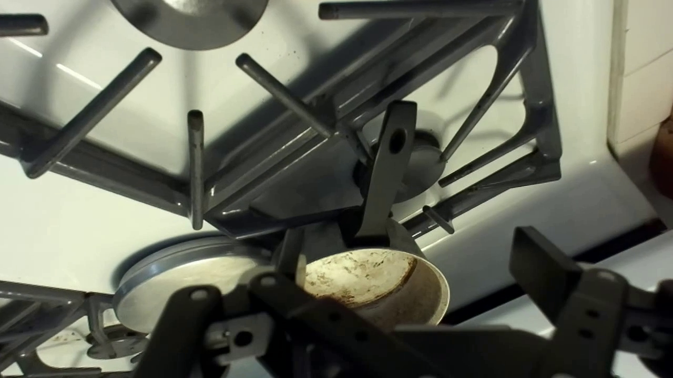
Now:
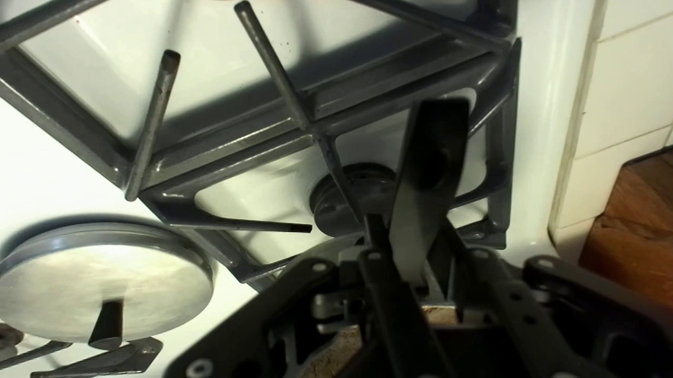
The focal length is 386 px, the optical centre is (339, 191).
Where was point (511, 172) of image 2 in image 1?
[553, 108]
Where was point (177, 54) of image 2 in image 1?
[199, 112]
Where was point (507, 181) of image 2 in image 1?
[550, 118]
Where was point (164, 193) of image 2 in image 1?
[223, 212]
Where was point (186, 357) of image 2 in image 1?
on the gripper
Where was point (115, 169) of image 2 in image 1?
[178, 204]
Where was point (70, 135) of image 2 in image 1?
[135, 190]
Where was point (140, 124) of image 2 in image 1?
[186, 160]
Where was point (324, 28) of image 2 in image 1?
[323, 27]
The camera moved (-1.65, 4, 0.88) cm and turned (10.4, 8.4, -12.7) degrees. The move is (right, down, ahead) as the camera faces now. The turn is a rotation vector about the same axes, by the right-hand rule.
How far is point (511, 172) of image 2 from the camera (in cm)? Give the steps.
In image 1: (553, 108)
Lens distortion: small
Corrected for the turn = (553, 108) rotated by (-10.4, -8.4, 12.7) degrees = (487, 221)
Disparity in y = 221 - 172 = 49 px
Pixels from centre = 221 - 191 = 30 px
Depth = (focal length * move down - pixels from centre * move ahead) / disparity = (386 * 4 - 30 * 0.88) / 49 = (1544 - 26.4) / 49 = 1517.6 / 49 = 31.0 cm
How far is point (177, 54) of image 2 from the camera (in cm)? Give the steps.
In image 1: (199, 112)
Lens distortion: small
Corrected for the turn = (199, 112) rotated by (-10.4, -8.4, 12.7) degrees = (151, 144)
Disparity in y = 144 - 54 = 90 px
Pixels from centre = 144 - 191 = -47 px
Depth = (focal length * move down - pixels from centre * move ahead) / disparity = (386 * 4 - (-47) * 0.88) / 90 = (1544 - (-41.36)) / 90 = 1585.36 / 90 = 17.6 cm
